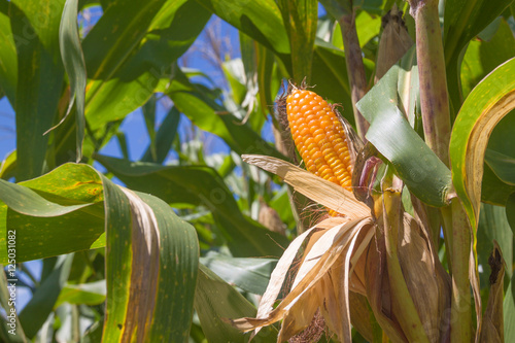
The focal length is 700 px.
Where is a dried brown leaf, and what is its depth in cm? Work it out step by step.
Pixel: (312, 185)
Edge pixels: (243, 155), (369, 214)
Span in the image = sqrt((369 - 243)**2 + (214 - 155)**2) = 139 px
Physical span ~ 18.0 cm
Depth = focal length * physical span / span in the image = 700 * 18.0 / 139 = 90.6 cm
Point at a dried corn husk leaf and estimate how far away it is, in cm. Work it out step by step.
Pixel: (318, 283)
Edge pixels: (279, 340), (370, 218)
Span in the image = sqrt((370 - 279)**2 + (340 - 218)**2) = 152 px
Physical span ~ 18.5 cm
Depth = focal length * physical span / span in the image = 700 * 18.5 / 152 = 85.2 cm
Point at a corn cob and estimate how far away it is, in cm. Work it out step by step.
Pixel: (319, 137)
Edge pixels: (294, 88), (347, 190)
Span in the image = sqrt((347 - 294)**2 + (190 - 88)**2) = 115 px
Physical span ~ 15.6 cm
Depth = focal length * physical span / span in the image = 700 * 15.6 / 115 = 95.0 cm
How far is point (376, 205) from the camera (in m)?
0.873
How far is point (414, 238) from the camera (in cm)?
88.1
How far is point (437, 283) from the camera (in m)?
0.864
